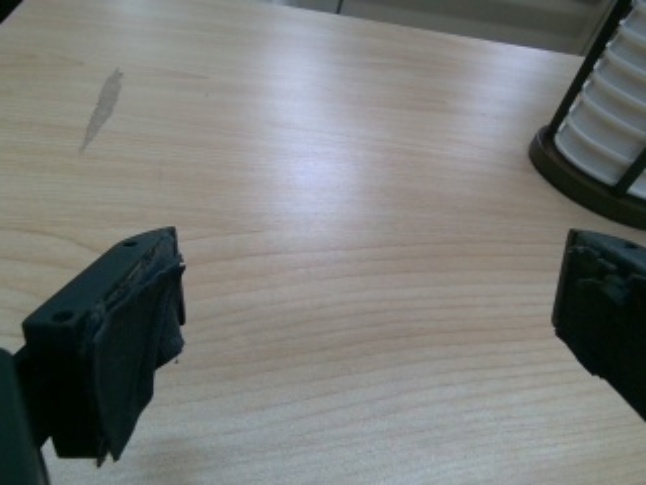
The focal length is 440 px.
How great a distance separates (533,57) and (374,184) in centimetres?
38.6

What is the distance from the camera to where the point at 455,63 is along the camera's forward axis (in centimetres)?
41.2

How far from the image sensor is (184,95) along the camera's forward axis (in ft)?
0.851

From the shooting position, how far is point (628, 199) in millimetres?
247

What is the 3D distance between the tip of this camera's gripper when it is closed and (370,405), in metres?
0.050

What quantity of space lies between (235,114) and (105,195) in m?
0.098

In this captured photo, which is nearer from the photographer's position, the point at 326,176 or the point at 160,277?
the point at 160,277

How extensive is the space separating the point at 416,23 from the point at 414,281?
1651 mm

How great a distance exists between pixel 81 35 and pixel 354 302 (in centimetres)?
26.9

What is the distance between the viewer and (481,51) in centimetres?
46.4

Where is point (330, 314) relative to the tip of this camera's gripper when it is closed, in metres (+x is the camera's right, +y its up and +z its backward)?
(-0.007, -0.019, -0.047)

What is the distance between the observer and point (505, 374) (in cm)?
15.5

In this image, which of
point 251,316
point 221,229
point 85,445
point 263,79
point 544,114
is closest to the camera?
point 85,445

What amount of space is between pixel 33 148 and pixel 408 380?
18.9 centimetres

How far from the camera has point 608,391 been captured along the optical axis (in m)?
0.159

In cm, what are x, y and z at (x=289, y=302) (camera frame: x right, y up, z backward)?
(-1.2, -2.2, -16.1)

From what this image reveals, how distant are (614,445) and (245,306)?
0.433 feet

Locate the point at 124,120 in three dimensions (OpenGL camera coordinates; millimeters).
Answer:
(-103, 64, -227)

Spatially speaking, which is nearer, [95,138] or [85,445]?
[85,445]

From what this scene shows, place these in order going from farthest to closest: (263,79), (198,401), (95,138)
(263,79) → (95,138) → (198,401)

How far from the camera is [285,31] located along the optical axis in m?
0.381

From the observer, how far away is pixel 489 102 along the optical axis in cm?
35.4

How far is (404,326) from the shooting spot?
163 millimetres

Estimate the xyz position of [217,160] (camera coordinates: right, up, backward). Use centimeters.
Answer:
(-5.2, 4.1, -21.7)

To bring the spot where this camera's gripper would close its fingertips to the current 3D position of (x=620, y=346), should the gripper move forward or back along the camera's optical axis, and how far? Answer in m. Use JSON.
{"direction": "back", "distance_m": 0.032}

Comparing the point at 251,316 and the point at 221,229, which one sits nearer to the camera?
the point at 251,316

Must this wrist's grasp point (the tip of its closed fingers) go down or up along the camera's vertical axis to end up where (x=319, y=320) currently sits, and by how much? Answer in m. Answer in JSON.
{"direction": "down", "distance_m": 0.020}
